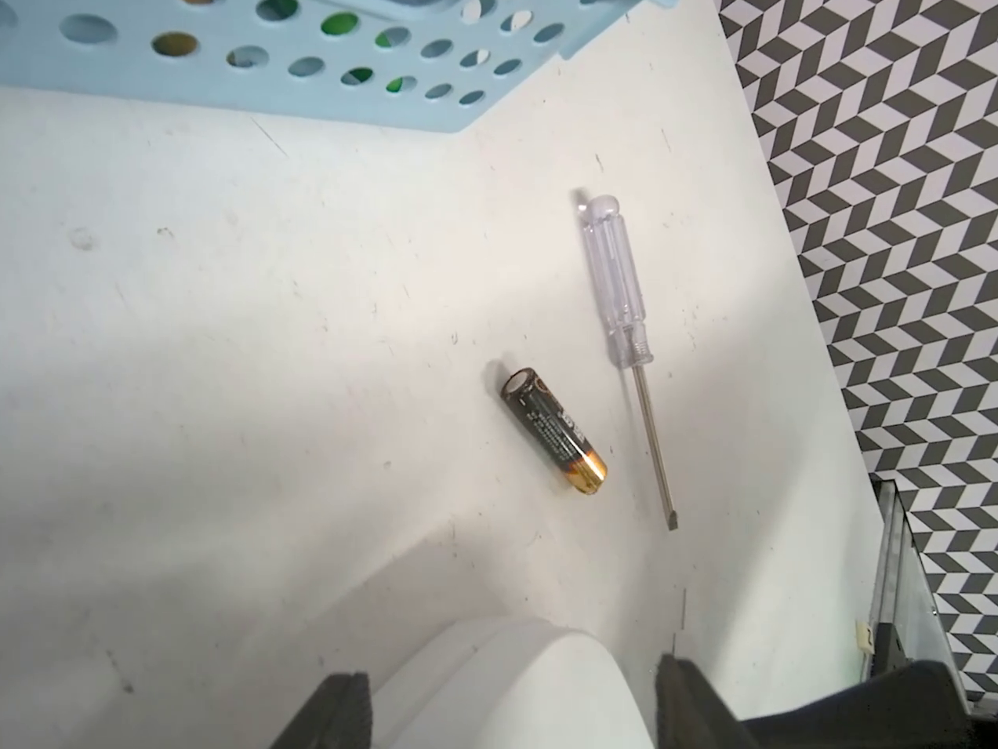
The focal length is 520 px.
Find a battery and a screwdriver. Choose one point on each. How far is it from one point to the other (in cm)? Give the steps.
Battery: pixel (528, 398), depth ≈ 18.6 cm
Screwdriver: pixel (618, 289), depth ≈ 24.7 cm
Difference in the image plane ≈ 6.8 cm
Depth difference = 24.7 - 18.6 = 6.1 cm
Straight-line distance = √(difference in the image plane² + depth difference²) = √(6.8² + 6.1²) = 9.1 cm
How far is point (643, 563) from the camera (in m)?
0.226
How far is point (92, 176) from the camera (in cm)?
11.1
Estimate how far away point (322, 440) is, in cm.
13.6
